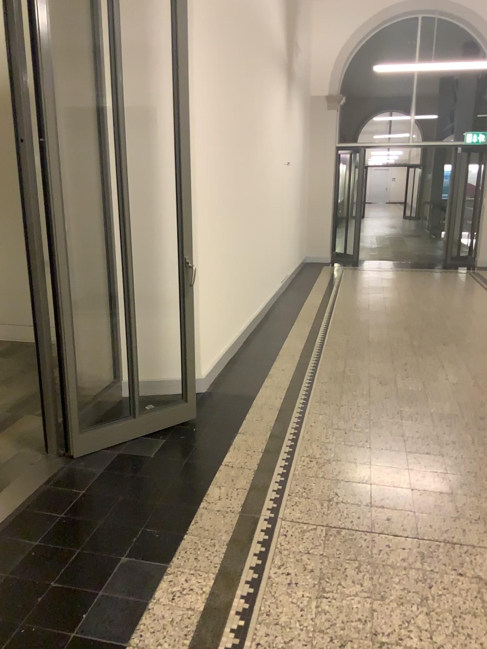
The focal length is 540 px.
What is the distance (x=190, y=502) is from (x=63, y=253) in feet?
4.57

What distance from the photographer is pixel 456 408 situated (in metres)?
3.70

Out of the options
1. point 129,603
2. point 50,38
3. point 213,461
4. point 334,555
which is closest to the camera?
point 129,603

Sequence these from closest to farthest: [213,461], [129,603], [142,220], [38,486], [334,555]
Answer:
[129,603] → [334,555] → [38,486] → [213,461] → [142,220]

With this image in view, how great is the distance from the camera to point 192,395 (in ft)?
11.4

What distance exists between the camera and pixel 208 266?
4074 millimetres

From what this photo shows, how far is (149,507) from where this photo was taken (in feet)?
8.36

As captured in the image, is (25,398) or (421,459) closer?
(421,459)

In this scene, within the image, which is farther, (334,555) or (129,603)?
(334,555)

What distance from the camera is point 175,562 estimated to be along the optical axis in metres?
2.17

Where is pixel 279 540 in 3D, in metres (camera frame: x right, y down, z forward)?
(0.16, 0.97, 2.33)

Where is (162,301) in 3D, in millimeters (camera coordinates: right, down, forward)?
(-553, -108, 3709)

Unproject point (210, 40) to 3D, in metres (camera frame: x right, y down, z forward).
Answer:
(-0.23, -1.98, 3.85)

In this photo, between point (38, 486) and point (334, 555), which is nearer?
point (334, 555)

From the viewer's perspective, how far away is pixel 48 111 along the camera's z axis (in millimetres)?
2545

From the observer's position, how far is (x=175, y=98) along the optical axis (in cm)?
298

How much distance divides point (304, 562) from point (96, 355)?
2177mm

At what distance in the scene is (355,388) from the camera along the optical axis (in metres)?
4.06

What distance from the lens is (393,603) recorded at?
1987mm

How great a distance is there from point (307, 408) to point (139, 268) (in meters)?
1.50

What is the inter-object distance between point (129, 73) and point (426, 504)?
3001mm

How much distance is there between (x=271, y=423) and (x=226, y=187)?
1.98 metres

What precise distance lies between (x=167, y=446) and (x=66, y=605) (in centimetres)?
124
